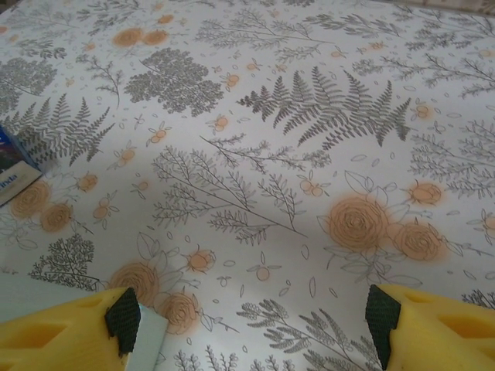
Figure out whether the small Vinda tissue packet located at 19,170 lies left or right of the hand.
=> left
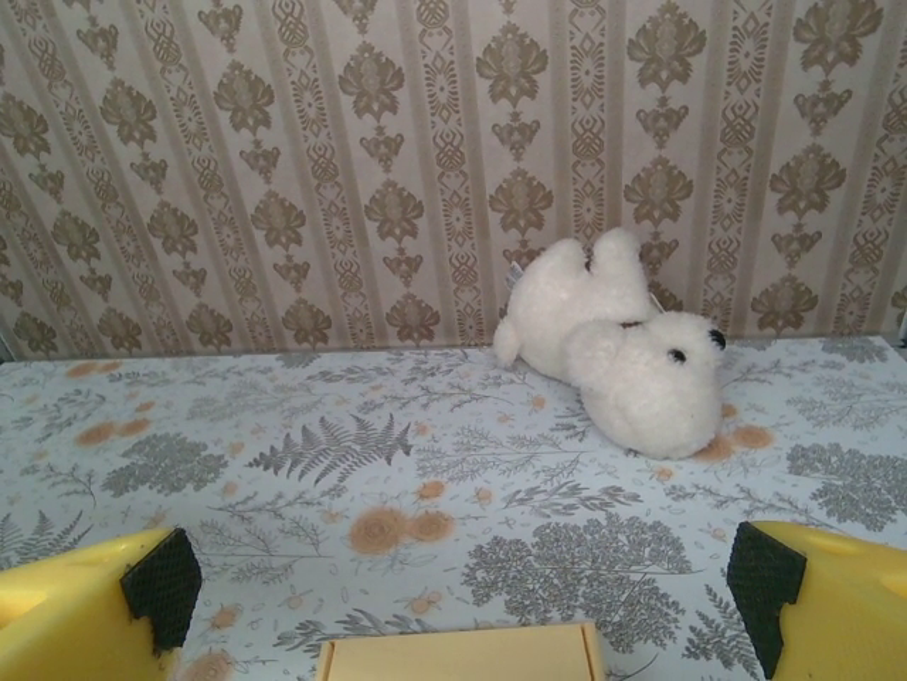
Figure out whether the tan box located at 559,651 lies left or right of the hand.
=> right
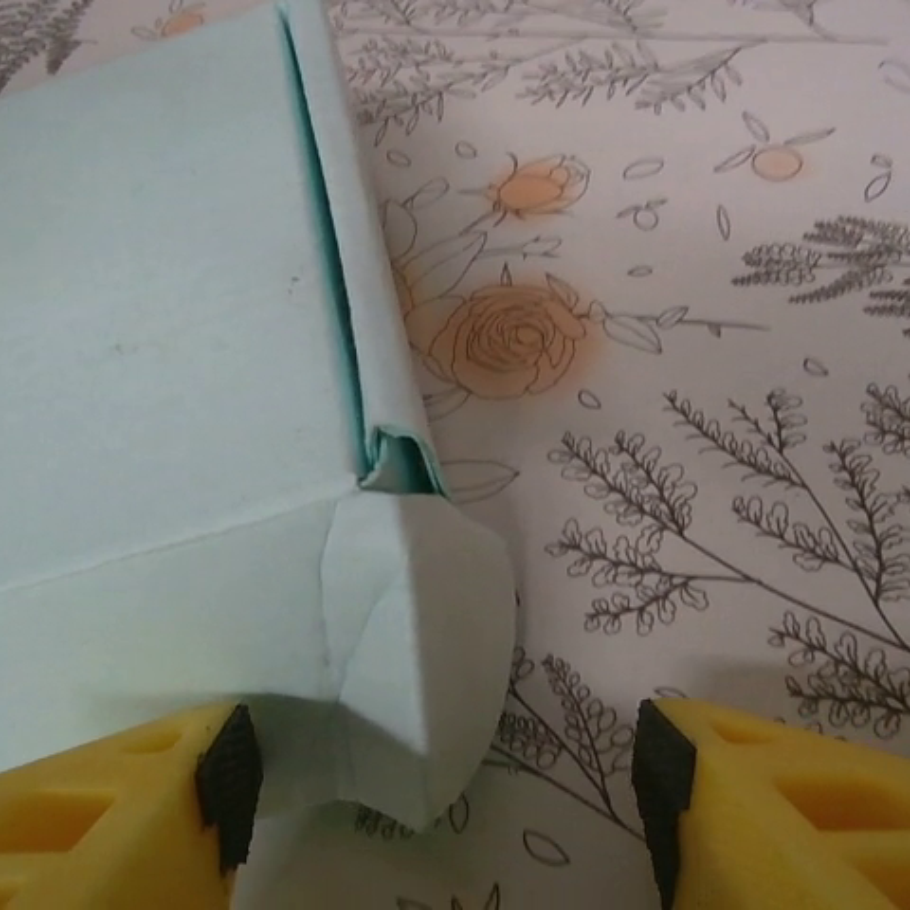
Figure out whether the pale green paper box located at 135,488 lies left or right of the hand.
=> left
